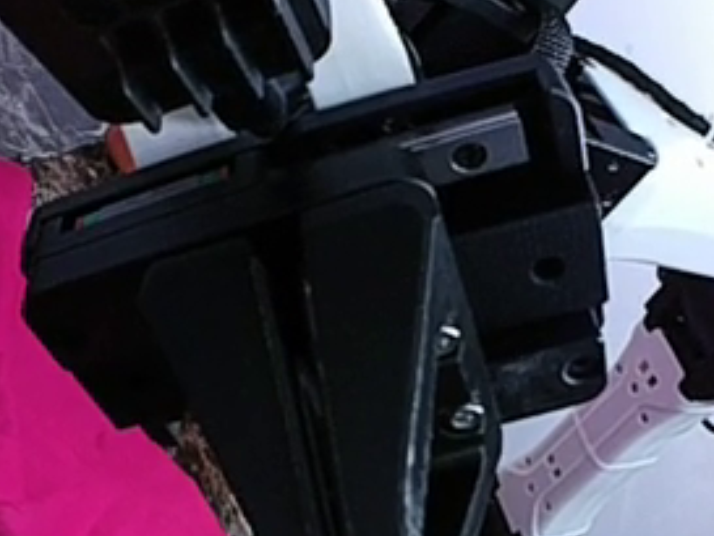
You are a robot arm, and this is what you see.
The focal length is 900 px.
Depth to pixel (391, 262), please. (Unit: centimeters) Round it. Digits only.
13

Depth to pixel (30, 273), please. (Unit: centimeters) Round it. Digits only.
15

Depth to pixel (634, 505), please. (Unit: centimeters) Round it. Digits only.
85

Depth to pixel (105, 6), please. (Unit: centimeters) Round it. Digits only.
10

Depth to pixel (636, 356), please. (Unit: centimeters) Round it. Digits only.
49

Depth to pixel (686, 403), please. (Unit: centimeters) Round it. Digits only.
46

